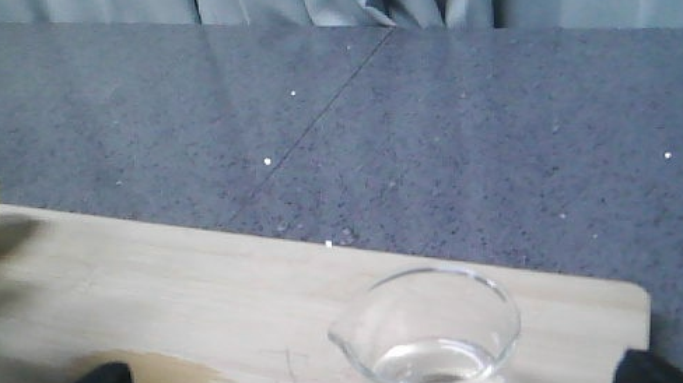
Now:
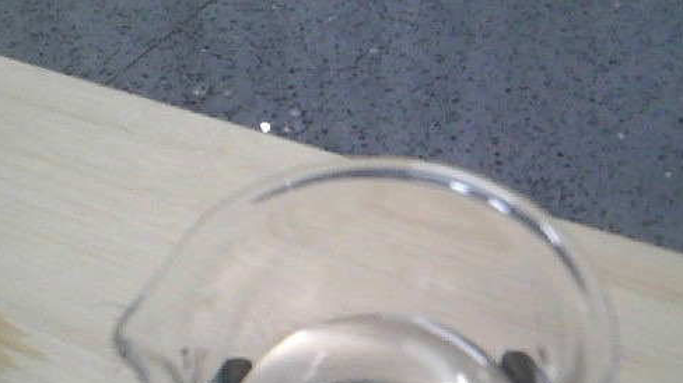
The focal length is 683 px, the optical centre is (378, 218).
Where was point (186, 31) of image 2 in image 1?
[264, 189]
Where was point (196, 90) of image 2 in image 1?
[279, 226]
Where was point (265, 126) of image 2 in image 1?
[328, 242]
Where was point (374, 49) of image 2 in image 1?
[392, 183]
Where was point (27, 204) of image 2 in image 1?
[201, 306]
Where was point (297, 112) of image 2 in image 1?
[348, 231]
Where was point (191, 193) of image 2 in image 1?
[295, 286]
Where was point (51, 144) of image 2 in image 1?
[204, 270]
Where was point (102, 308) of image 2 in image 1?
[260, 353]
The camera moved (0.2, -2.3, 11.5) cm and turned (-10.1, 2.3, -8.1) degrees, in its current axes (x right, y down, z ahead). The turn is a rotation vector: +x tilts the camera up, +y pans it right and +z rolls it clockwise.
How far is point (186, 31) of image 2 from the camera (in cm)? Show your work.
Same point in image 1: (264, 189)
Lens distortion: small
Corrected for the turn = (264, 189) rotated by (10.1, -2.3, 8.1) degrees = (246, 47)
Parallax in x = 246 - 186 = 60 px
Pixels from centre = 246 - 378 = -132 px
Depth = (focal length × move right - pixels from centre × move ahead) / parallax = (683 × 0.2 - (-132) × 11.5) / 60 = (136.6 - (-1518)) / 60 = 1654.6 / 60 = 27.6 cm
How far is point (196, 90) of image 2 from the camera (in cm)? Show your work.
Same point in image 1: (279, 226)
Lens distortion: small
Corrected for the turn = (279, 226) rotated by (10.1, -2.3, 8.1) degrees = (258, 88)
Parallax in x = 258 - 196 = 62 px
Pixels from centre = 258 - 378 = -120 px
Depth = (focal length × move right - pixels from centre × move ahead) / parallax = (683 × 0.2 - (-120) × 11.5) / 62 = (136.6 - (-1380)) / 62 = 1516.6 / 62 = 24.5 cm
